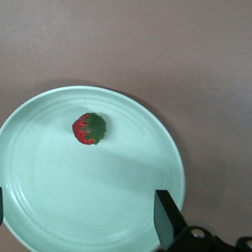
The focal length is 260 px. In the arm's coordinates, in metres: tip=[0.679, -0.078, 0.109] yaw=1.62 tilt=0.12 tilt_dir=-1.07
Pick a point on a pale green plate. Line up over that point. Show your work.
Pale green plate: pixel (36, 166)
Going straight down, the gripper lands at: (96, 151)
Error right in the image ~ -0.067 m
Error up in the image ~ -0.019 m
Image right, in the arm's axes = (cos(yaw), sin(yaw)) = (cos(1.62), sin(1.62)) = (-0.049, 0.999)
Image up, in the arm's axes = (-sin(yaw), cos(yaw)) = (-0.999, -0.049)
Move = error right * image right + error up * image up = -0.067 * (-0.049, 0.999) + (-0.019) * (-0.999, -0.049) = (0.022, -0.066) m
New position = tip + move = (0.679, -0.078) + (0.022, -0.066) = (0.701, -0.144) m
Distance to move = sqrt(0.022**2 + (-0.066)**2) = 0.070 m
Lined up to begin with (within 0.02 m)? 0.070 >= 0.02, so no
